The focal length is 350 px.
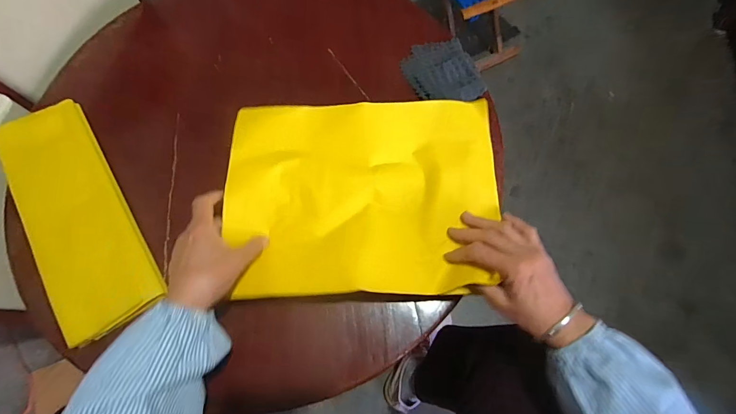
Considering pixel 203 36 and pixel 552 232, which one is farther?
pixel 552 232

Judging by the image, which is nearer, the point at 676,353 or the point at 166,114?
the point at 166,114

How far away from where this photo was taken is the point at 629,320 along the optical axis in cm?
110.1

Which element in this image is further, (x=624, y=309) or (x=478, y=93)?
(x=624, y=309)

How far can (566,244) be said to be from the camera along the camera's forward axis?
1051 mm

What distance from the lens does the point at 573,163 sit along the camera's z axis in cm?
111.3

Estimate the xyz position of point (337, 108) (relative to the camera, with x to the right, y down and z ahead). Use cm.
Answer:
(-4.3, -13.9, 50.0)

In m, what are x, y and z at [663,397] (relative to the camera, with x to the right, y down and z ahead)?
(0.261, 0.168, 0.312)

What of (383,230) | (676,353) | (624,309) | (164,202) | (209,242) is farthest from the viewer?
(624,309)

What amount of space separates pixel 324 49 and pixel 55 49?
1.656 ft

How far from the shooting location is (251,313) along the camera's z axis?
451mm

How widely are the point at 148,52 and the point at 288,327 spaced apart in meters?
0.535

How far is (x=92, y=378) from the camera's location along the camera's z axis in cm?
30.7

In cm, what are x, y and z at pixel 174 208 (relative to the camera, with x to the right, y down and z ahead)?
(-27.7, 0.2, 50.7)

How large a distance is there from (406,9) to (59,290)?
2.241ft

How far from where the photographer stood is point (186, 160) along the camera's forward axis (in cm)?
53.2

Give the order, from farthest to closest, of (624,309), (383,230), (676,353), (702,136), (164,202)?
(702,136)
(624,309)
(676,353)
(164,202)
(383,230)

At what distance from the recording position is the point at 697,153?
1258 mm

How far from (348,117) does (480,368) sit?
1.286ft

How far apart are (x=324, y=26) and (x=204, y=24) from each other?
21.2 cm

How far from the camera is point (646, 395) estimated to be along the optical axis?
0.310m

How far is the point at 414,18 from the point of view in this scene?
639 mm

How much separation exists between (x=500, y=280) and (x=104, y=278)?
1.588 feet
